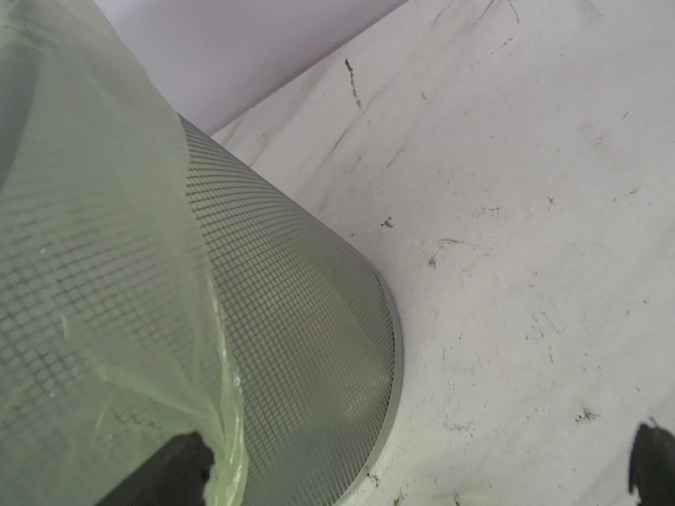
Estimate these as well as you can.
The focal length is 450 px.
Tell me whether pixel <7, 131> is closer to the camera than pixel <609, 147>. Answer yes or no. Yes.
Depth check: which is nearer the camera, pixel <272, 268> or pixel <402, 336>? Pixel <272, 268>.
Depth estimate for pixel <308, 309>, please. About 0.260 m.
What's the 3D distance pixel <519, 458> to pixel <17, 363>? About 0.266 m.
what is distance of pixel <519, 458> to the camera About 0.285 m.
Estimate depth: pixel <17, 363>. About 0.128 m.
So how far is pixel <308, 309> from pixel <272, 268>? About 0.037 m.
